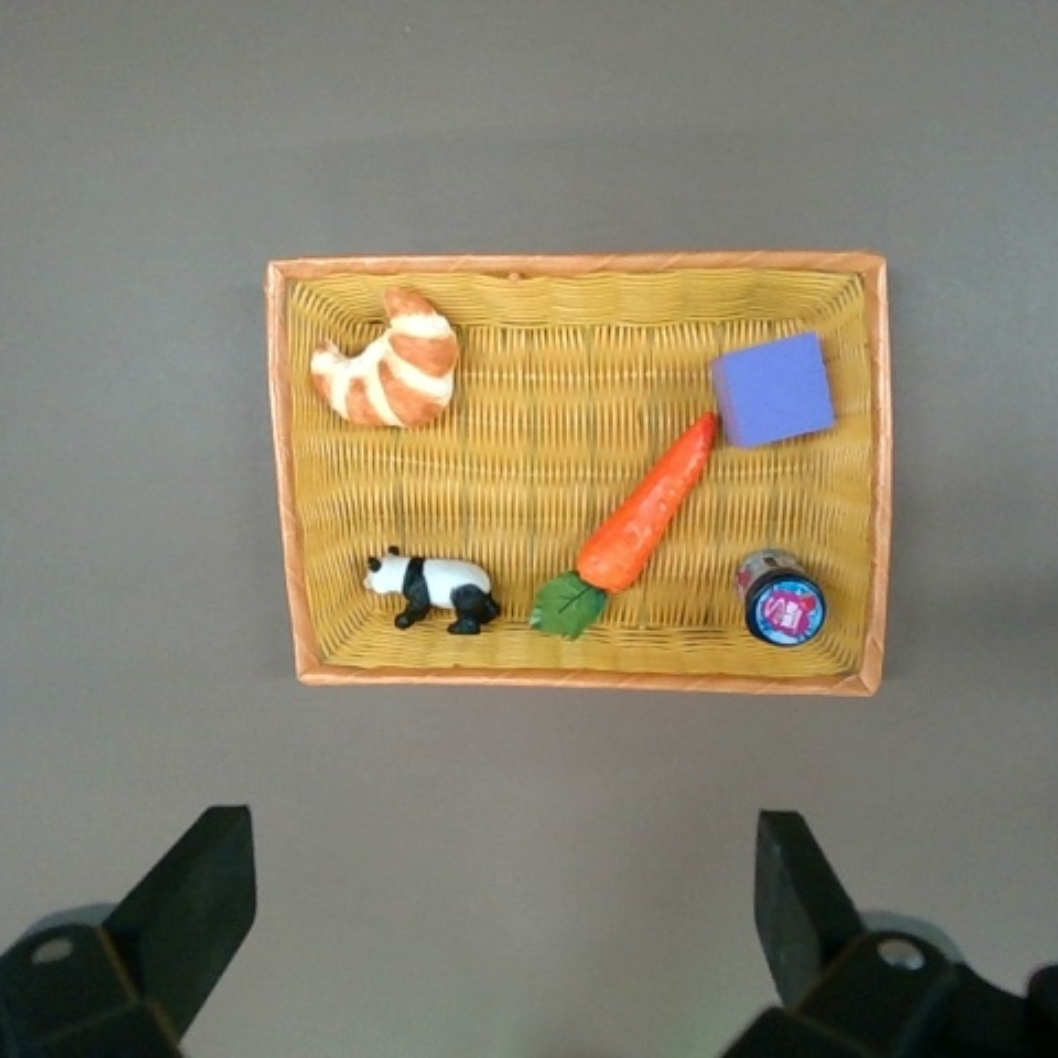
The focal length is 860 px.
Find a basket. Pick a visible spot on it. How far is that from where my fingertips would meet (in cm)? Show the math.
Where the fingertips would meet: at (504, 861), depth ~ 16.4 cm
Basket: at (587, 351), depth ~ 60.6 cm
Ahead = object depth - fingertip depth = 60.6 - 16.4 = 44.2 cm
Right of the fingertips ~ 3.1 cm
Down from the fingertips ~ -19.5 cm
Total distance = sqrt(ahead**2 + right**2 + down**2) = sqrt(44.2**2 + 3.1**2 + (-19.5)**2) = 48.4 cm
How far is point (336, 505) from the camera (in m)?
0.616
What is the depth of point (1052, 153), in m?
0.570
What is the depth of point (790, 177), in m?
0.583
